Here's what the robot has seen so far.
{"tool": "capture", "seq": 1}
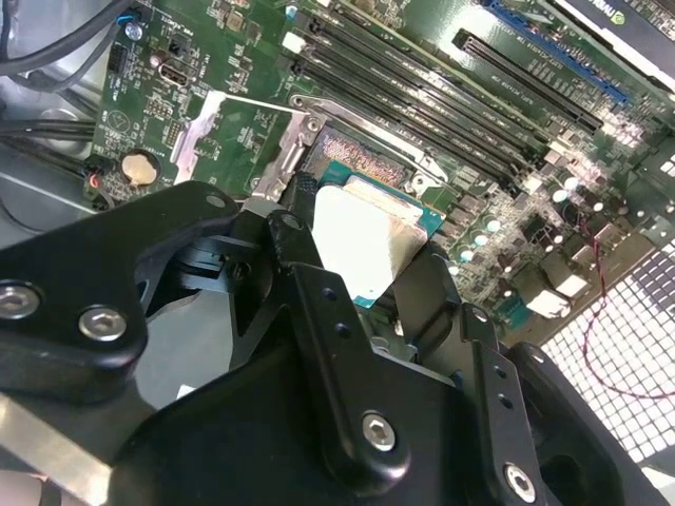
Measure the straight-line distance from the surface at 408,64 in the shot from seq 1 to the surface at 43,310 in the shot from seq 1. 0.200 m
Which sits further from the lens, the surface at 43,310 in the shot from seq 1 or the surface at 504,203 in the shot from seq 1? the surface at 504,203 in the shot from seq 1
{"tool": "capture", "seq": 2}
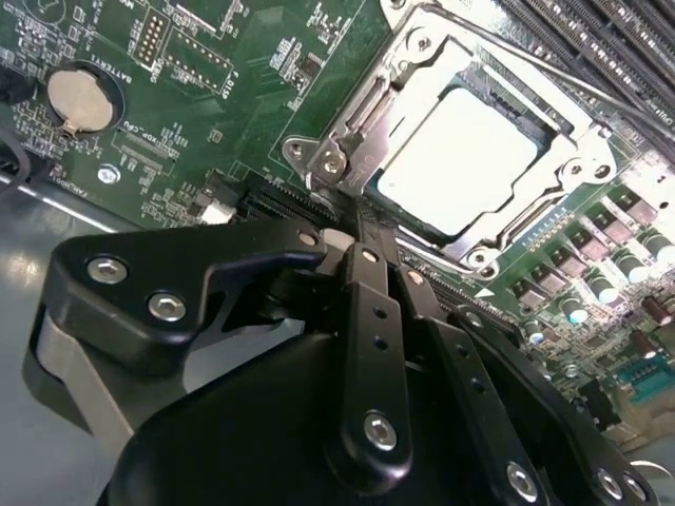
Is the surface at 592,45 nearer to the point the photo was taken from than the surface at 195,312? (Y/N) N
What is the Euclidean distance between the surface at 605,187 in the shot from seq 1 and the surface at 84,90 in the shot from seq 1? 0.313 m
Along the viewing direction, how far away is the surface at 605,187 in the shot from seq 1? 0.250 m
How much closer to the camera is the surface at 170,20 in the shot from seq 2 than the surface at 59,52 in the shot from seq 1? 0.043 m
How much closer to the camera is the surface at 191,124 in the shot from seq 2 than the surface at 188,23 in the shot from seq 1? 0.063 m
